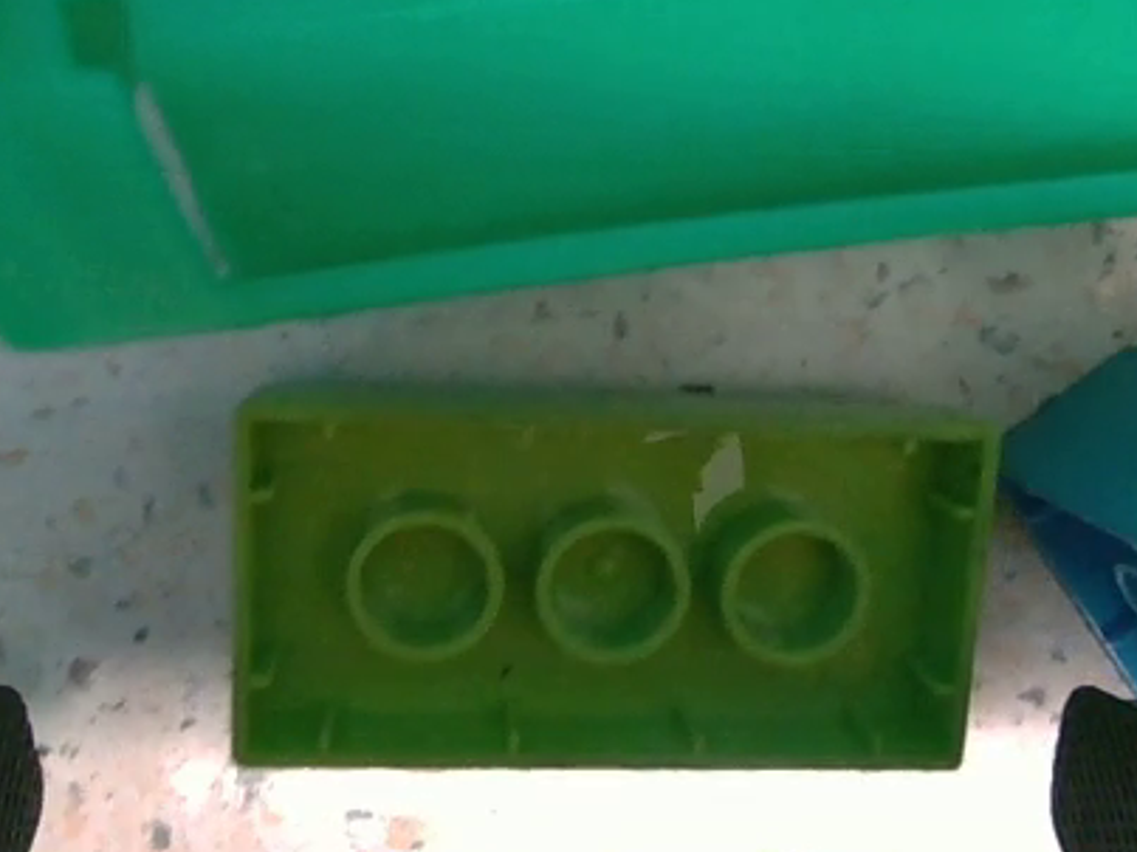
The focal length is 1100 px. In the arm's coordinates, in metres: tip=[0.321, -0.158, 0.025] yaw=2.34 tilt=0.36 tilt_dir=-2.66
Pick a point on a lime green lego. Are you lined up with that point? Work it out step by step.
Lime green lego: pixel (489, 576)
Going straight down, the gripper lands at: (542, 741)
Offset right in the picture ≈ -0.004 m
Offset up in the picture ≈ 0.015 m
Picture right, in the arm's axes = (cos(yaw), sin(yaw)) = (cos(2.34), sin(2.34)) = (-0.696, 0.718)
Picture up, in the arm's axes = (-sin(yaw), cos(yaw)) = (-0.718, -0.696)
Move = offset right * picture right + offset up * picture up = -0.004 * (-0.696, 0.718) + 0.015 * (-0.718, -0.696) = (-0.008, -0.013) m
Goal = tip + move = (0.321, -0.158) + (-0.008, -0.013) = (0.313, -0.171) m
Length of the move = sqrt((-0.008)^2 + (-0.013)^2) = 0.015 m
Lined up (within 0.02 m)? 0.015 < 0.02, so yes
